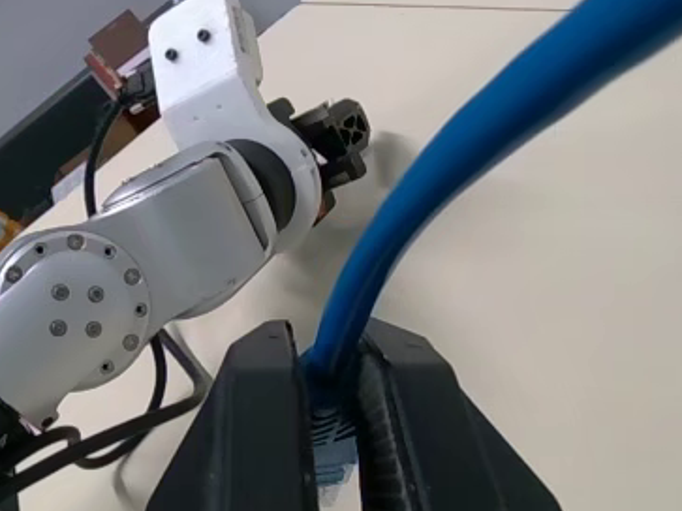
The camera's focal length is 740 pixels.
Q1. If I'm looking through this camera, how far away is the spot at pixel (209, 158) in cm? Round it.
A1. About 26 cm.

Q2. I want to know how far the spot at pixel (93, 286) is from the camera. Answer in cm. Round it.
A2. About 24 cm.

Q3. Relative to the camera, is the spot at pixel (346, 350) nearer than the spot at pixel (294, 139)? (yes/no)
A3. Yes.

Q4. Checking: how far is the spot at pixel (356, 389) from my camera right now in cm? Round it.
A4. About 9 cm.

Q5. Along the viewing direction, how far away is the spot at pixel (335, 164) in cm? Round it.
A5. About 34 cm.

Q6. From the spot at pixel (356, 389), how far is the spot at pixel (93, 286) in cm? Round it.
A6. About 17 cm.

